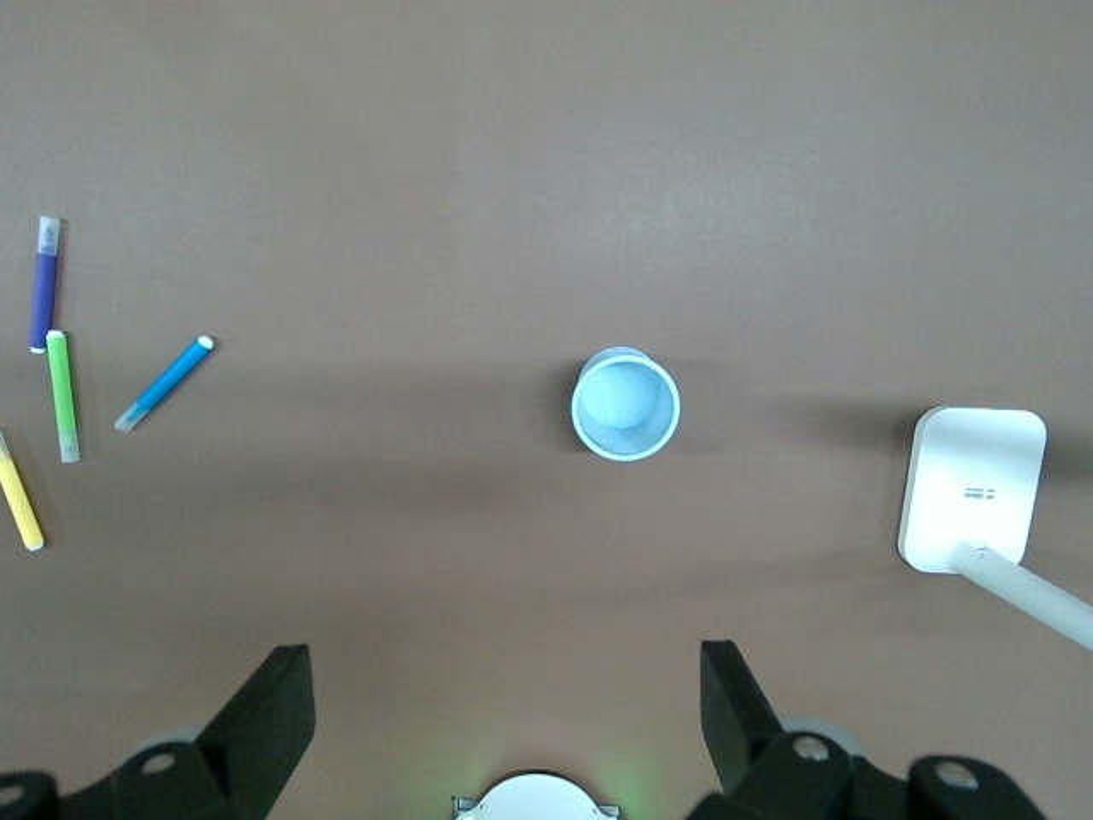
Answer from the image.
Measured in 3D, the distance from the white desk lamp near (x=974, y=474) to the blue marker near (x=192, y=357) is 773 mm.
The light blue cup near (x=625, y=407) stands 95 mm high.
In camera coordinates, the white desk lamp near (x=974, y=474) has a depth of 641 mm.
